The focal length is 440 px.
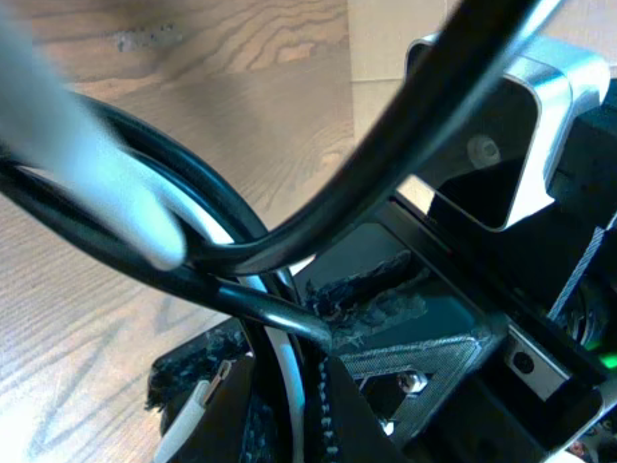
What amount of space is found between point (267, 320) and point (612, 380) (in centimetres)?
9.6

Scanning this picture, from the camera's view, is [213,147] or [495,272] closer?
[495,272]

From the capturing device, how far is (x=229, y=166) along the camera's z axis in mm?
498

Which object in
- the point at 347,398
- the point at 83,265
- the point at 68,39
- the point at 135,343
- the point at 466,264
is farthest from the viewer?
the point at 135,343

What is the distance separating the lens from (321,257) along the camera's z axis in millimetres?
129

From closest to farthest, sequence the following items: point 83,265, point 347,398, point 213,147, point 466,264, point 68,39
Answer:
point 347,398 < point 466,264 < point 68,39 < point 83,265 < point 213,147

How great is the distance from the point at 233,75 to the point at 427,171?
16.18 inches

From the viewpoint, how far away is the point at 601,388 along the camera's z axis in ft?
0.366

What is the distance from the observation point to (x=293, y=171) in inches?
25.40

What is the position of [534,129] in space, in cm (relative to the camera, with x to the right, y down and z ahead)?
(4.8, -2.2, 9.4)

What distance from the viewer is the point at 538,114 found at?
0.302ft

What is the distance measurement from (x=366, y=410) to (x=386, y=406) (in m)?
0.053

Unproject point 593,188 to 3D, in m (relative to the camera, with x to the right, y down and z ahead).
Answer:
(0.065, -0.010, 0.101)

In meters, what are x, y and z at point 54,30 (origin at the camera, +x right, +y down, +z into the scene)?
(-0.177, -0.140, 0.292)

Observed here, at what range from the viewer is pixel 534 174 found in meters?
0.103

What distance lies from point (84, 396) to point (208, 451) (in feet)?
1.159

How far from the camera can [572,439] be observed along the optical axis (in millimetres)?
116

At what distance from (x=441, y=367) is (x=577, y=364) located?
3.7 centimetres

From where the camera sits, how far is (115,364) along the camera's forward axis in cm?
37.6

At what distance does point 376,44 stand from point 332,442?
0.815 m

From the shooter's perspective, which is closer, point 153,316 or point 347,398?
point 347,398

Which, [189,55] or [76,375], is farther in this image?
[189,55]

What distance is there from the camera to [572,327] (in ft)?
0.556
